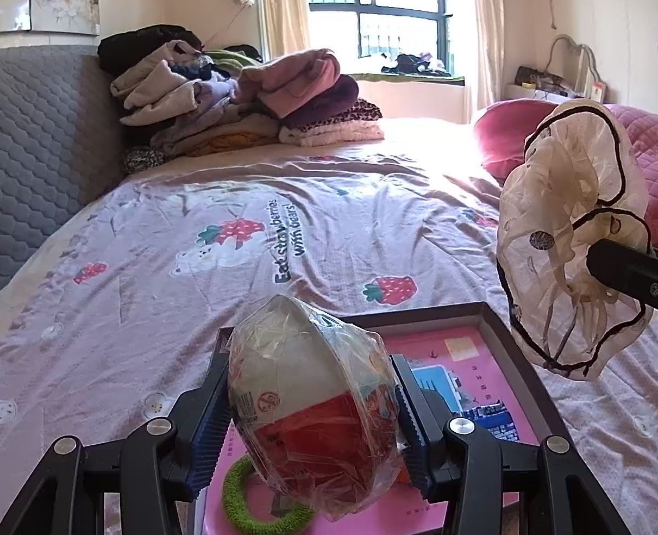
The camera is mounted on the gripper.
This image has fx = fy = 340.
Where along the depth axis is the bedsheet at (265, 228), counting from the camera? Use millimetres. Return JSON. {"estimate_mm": 570}
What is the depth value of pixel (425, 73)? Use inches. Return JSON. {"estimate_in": 101.4}
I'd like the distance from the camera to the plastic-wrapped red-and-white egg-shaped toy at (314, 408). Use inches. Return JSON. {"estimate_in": 3.2}
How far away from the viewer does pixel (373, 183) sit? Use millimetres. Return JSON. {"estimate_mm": 718}
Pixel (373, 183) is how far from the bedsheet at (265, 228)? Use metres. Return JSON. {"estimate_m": 0.280}
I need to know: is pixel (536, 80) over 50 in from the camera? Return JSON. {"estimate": true}
